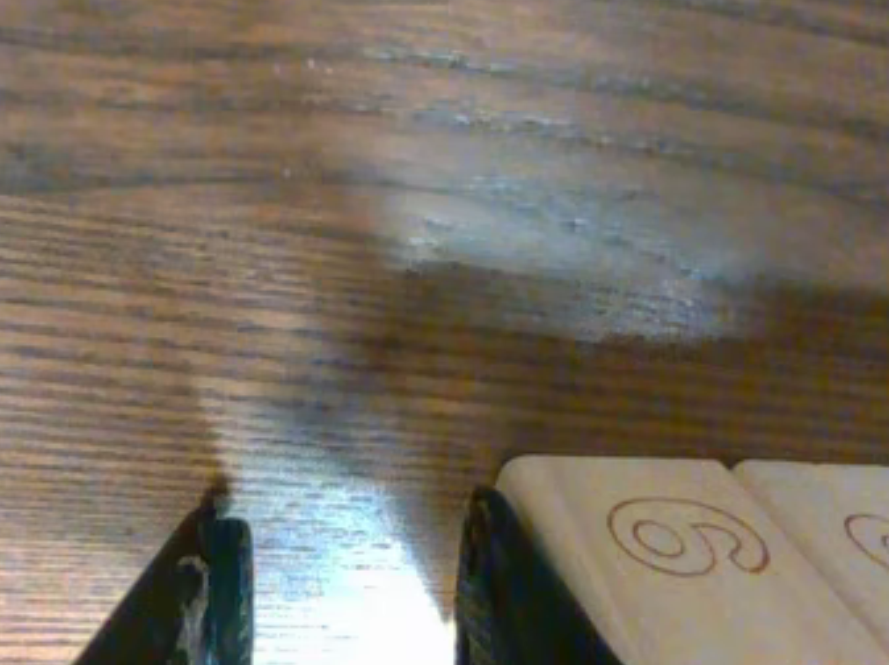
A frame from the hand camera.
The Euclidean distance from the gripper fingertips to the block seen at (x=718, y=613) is 0.041 m.
